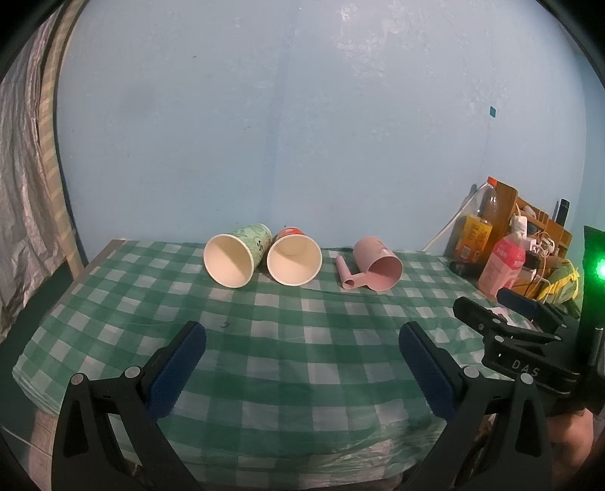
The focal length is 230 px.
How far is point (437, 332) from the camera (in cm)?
31.9
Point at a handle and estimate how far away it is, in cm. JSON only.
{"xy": [344, 272], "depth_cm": 41.8}
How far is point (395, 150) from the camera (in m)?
0.436
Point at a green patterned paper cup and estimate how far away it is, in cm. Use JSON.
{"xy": [236, 257], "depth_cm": 38.8}
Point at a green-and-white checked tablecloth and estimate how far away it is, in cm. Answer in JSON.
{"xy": [287, 354], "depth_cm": 26.1}
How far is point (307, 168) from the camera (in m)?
0.434
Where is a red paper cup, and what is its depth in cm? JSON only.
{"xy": [293, 256], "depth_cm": 42.4}
